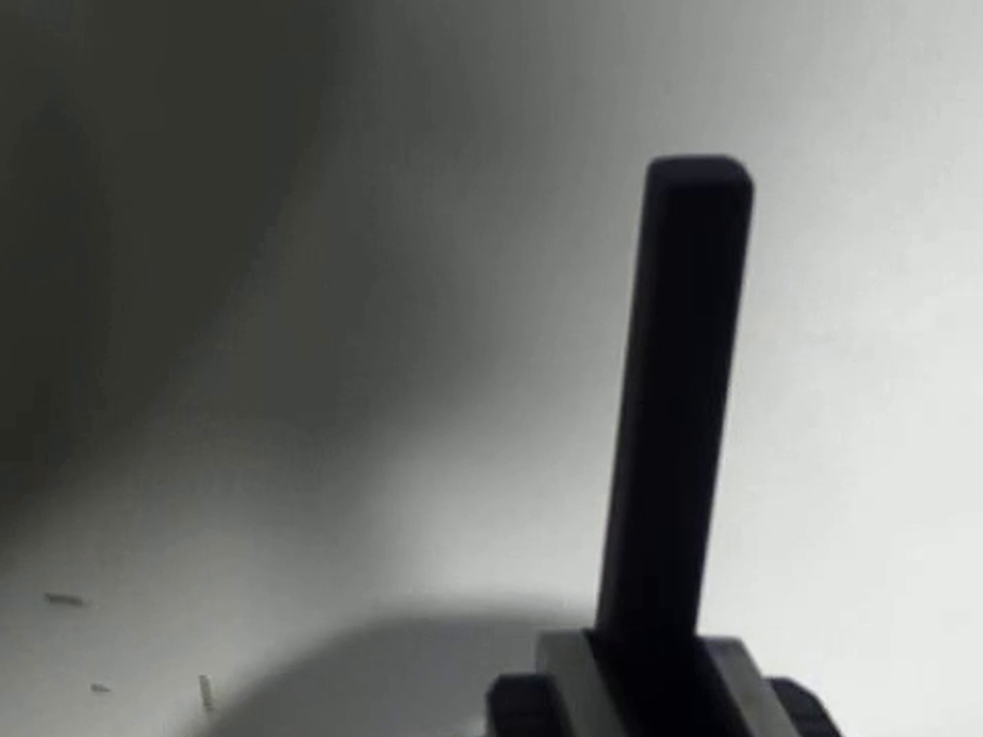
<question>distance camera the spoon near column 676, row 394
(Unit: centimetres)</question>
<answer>It's roughly 15.8 centimetres from the lens.</answer>
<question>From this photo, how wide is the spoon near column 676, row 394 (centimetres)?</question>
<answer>I'd put it at 1.1 centimetres.</answer>
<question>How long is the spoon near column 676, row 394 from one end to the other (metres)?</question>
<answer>I'd put the spoon near column 676, row 394 at 0.055 metres.</answer>
